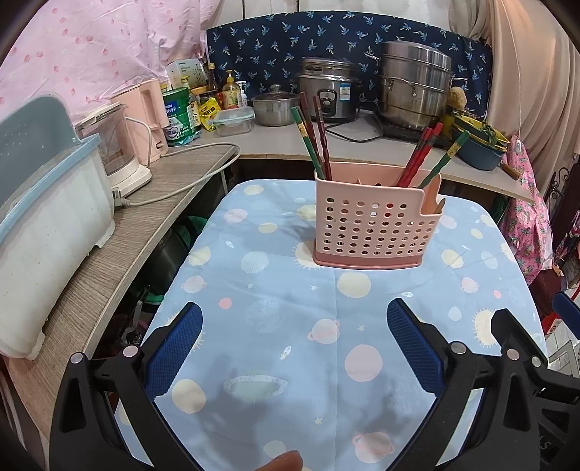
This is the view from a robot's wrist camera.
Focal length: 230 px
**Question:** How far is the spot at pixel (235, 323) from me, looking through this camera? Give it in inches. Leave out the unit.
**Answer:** 11.2

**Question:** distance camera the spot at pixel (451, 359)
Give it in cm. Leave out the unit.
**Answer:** 5.6

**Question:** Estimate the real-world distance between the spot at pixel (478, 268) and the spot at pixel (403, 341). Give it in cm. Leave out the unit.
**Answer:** 37.3

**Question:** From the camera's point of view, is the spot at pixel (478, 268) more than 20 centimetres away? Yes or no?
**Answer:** Yes.

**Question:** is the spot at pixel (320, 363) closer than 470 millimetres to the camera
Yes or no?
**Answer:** Yes.

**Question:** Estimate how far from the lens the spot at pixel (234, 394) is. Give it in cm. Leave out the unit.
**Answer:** 21.4

